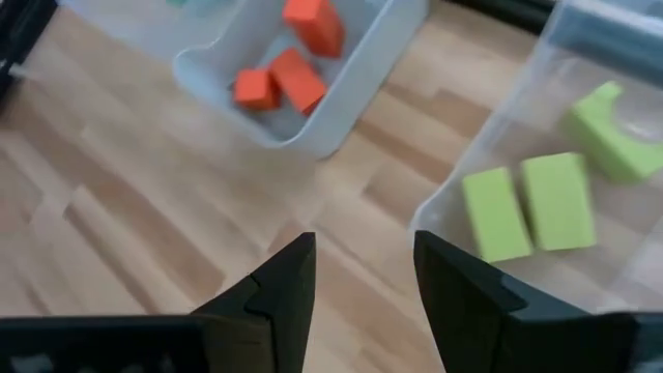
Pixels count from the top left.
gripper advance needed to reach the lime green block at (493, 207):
11.2 centimeters
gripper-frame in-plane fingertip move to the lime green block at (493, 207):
right by 9.5 centimeters; down by 3.7 centimeters
